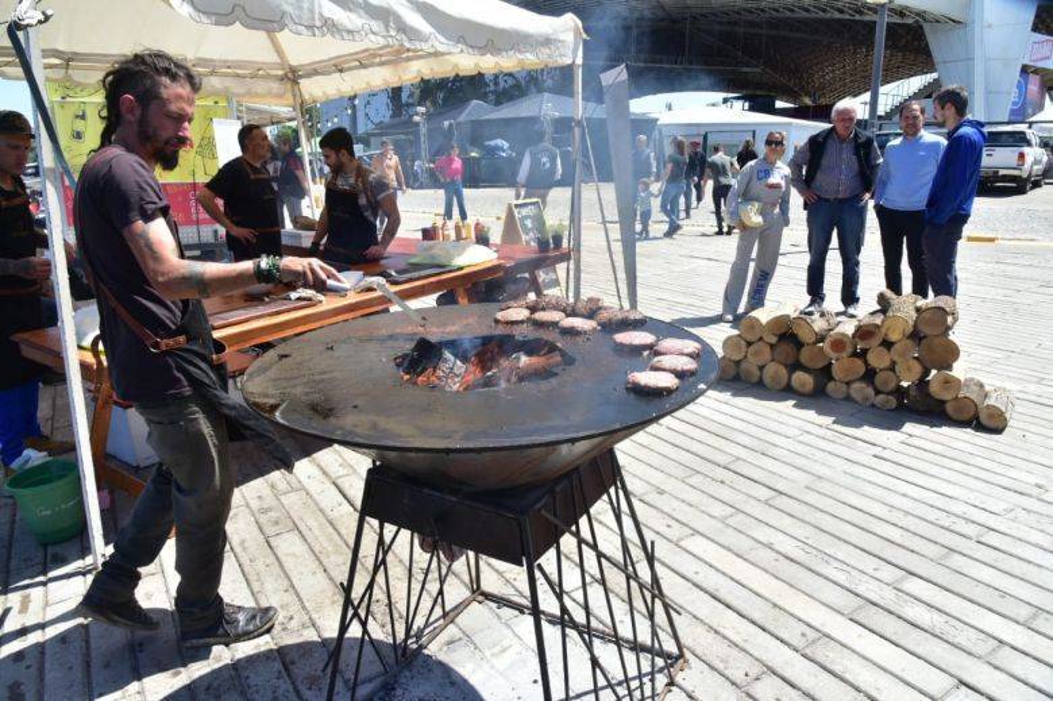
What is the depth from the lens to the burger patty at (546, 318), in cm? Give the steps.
Edge pixels: (530, 319), (566, 316)
Real span parallel to the image plane ≈ 16.4 cm
Span in the image = √((566 − 530)² + (319 − 316)²) = 36 px
Focal length ≈ 650 px
Distance = focal length × real span / span in the image = 650 × 16.4 / 36 = 296.1 cm
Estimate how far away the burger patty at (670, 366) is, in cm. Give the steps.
Edge pixels: (652, 359), (697, 370)
Real span parallel to the image plane ≈ 15.9 cm
Span in the image = √((697 − 652)² + (370 − 359)²) = 46 px
Distance = focal length × real span / span in the image = 650 × 15.9 / 46 = 224.7 cm
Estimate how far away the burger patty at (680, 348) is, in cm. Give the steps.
Edge pixels: (655, 345), (702, 349)
Real span parallel to the image plane ≈ 17.5 cm
Span in the image = √((702 − 655)² + (349 − 345)²) = 47 px
Distance = focal length × real span / span in the image = 650 × 17.5 / 47 = 242.0 cm
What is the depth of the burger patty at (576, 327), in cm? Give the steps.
Edge pixels: (558, 324), (598, 328)
Real span parallel to the image plane ≈ 17.7 cm
Span in the image = √((598 − 558)² + (328 − 324)²) = 40 px
Distance = focal length × real span / span in the image = 650 × 17.7 / 40 = 287.6 cm
